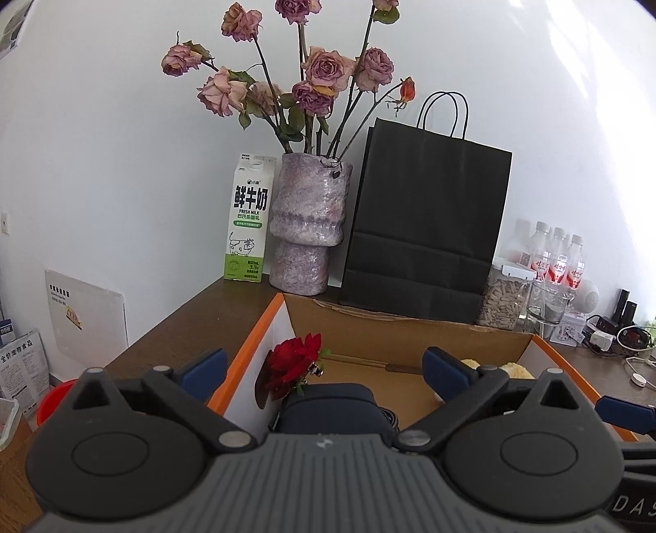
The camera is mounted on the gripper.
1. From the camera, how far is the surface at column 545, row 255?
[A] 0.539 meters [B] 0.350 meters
A
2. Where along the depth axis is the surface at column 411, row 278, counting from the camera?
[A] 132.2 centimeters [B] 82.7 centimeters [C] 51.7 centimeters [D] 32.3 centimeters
C
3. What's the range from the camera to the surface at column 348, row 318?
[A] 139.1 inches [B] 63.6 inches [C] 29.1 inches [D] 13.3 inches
D
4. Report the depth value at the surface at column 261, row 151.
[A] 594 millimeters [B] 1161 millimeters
A
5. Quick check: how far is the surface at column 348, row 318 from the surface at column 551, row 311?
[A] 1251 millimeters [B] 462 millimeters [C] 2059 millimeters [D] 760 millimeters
B
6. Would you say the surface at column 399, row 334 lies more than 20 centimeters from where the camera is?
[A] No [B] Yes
B
